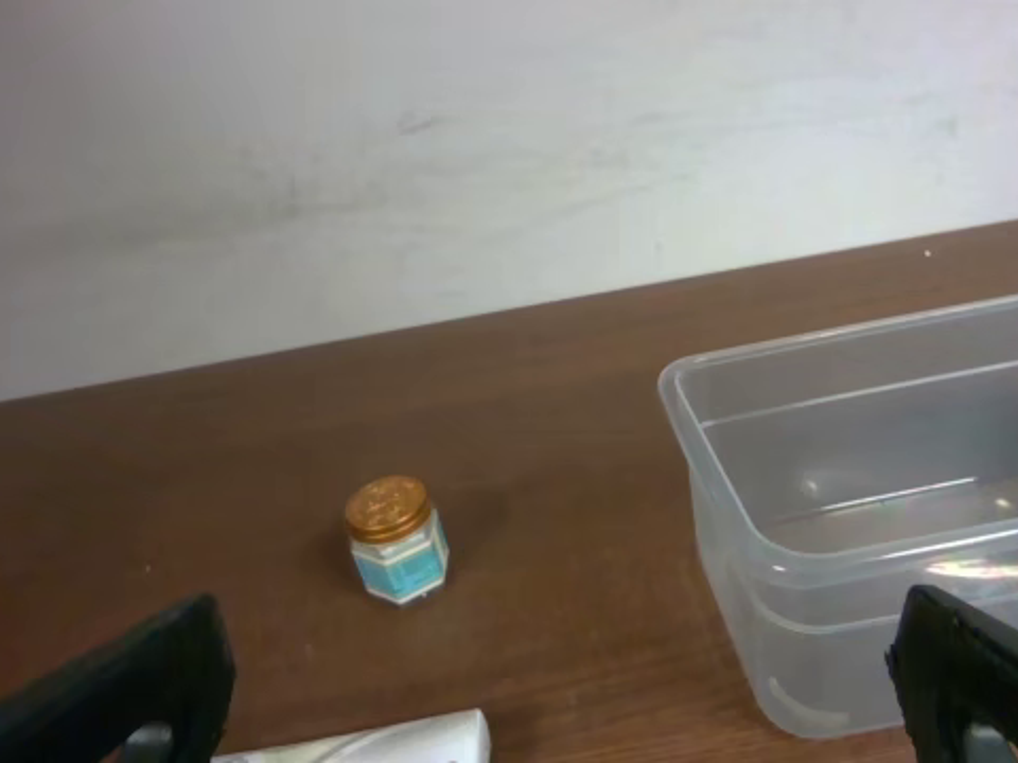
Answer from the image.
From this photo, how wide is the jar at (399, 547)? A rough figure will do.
42 mm

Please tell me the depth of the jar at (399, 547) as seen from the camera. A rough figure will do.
315 mm

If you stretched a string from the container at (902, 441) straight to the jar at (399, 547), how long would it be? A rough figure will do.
245 mm

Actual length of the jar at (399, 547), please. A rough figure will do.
60 mm

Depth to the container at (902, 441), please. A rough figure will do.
333 mm

